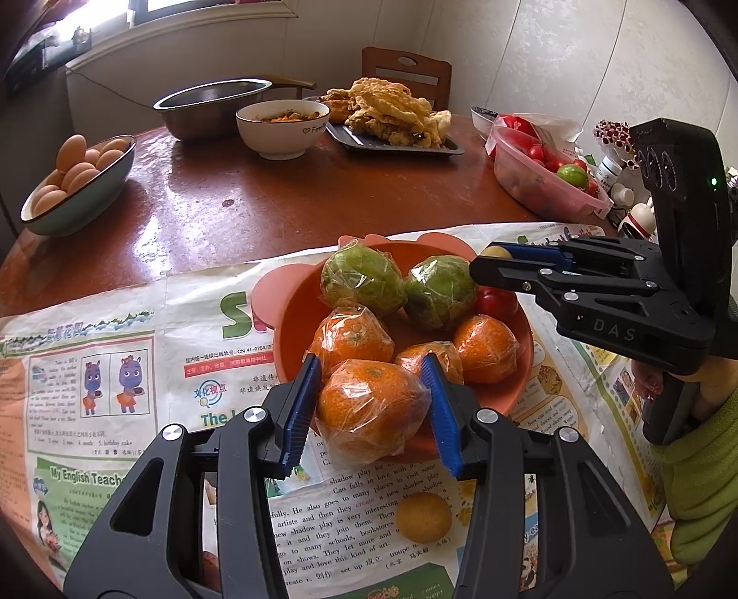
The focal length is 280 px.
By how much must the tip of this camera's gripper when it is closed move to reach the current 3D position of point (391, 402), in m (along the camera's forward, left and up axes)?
(-0.038, -0.008, -0.002)

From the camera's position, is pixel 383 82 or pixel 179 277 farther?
pixel 383 82

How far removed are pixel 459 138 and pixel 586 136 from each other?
0.549 metres

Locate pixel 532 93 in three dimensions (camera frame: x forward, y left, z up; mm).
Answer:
(679, -565, 701)

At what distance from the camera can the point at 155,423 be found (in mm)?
111

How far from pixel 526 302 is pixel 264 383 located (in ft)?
0.690

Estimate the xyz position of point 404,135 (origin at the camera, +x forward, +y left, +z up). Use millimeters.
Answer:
(361, -50, 229)

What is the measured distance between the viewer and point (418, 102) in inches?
14.27

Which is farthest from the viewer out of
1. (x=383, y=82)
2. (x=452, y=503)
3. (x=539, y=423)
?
(x=383, y=82)

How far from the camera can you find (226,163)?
28.6 centimetres

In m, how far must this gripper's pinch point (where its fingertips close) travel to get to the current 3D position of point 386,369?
0.029

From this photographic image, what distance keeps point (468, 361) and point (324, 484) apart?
3.87 inches

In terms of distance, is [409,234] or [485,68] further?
[485,68]

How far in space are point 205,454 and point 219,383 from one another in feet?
0.265

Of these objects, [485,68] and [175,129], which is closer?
[175,129]

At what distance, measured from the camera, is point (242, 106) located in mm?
290

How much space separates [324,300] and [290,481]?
3.92 inches

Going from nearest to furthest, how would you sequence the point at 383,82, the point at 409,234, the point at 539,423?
the point at 539,423 < the point at 409,234 < the point at 383,82

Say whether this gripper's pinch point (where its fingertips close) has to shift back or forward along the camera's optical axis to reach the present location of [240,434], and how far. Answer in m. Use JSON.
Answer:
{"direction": "back", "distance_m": 0.063}

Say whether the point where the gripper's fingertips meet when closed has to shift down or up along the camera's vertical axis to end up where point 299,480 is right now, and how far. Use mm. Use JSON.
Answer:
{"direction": "down", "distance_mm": 56}

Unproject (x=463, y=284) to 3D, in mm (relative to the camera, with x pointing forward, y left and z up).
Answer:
(162, -56, 7)

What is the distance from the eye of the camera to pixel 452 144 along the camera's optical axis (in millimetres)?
392

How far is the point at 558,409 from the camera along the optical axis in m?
0.158

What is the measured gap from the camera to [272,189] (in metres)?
0.260

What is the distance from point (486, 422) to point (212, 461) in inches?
3.20

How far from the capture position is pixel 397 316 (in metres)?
0.180

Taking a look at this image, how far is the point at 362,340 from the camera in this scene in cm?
13.1
